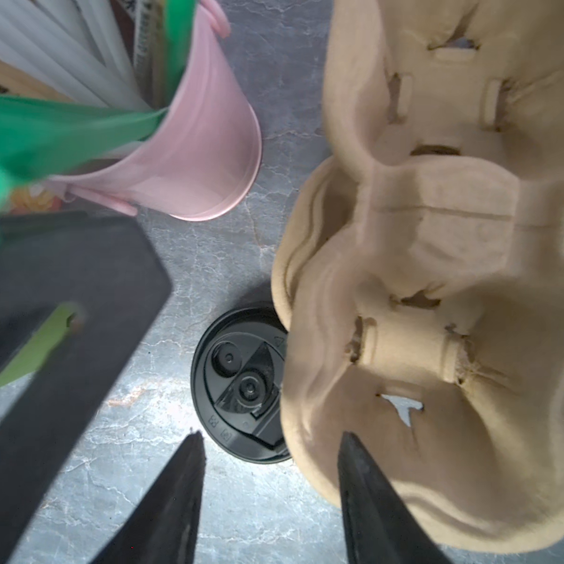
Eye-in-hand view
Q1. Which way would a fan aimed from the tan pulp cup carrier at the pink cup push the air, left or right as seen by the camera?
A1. Left

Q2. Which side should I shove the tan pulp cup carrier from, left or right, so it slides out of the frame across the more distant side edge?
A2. Right

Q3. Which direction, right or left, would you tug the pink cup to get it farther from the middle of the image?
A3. Left

